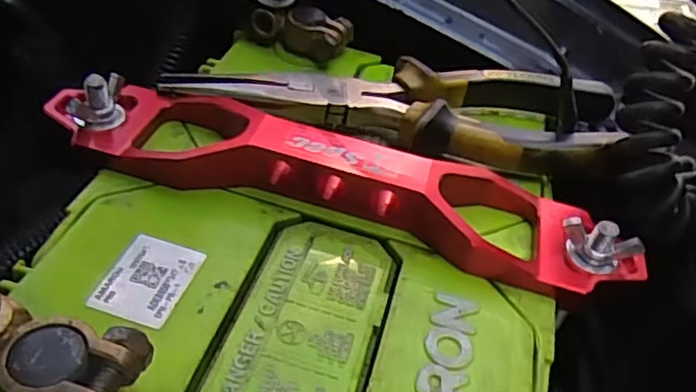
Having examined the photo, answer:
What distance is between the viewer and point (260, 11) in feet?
0.990

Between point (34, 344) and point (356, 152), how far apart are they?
0.122 meters

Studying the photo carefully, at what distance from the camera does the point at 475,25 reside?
334 mm

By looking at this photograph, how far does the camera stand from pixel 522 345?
7.93 inches

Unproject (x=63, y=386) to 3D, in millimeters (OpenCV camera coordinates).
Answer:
(-65, 43, 146)

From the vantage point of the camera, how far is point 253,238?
0.218 m

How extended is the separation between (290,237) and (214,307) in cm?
4.0

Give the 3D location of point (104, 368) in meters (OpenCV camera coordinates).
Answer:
(-0.058, 0.042, 0.154)

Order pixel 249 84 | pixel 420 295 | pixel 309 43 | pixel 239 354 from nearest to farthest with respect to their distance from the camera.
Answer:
pixel 239 354 → pixel 420 295 → pixel 249 84 → pixel 309 43

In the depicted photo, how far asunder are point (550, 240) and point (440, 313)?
5.7cm

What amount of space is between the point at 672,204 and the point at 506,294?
0.077 meters

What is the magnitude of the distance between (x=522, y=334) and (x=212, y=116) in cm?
14.4

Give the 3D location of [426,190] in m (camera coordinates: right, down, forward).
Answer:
(0.027, -0.002, 0.222)

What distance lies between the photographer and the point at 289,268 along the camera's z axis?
0.697 feet

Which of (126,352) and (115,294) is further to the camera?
(115,294)

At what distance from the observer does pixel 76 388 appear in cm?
14.6

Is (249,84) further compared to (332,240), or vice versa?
(249,84)

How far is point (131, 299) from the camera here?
0.631ft

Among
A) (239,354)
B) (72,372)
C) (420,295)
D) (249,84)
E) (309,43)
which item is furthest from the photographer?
(309,43)

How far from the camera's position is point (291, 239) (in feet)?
0.727

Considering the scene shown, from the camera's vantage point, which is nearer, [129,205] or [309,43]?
[129,205]

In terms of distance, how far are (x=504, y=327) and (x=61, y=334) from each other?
131 mm

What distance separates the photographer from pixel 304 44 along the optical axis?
0.993 ft
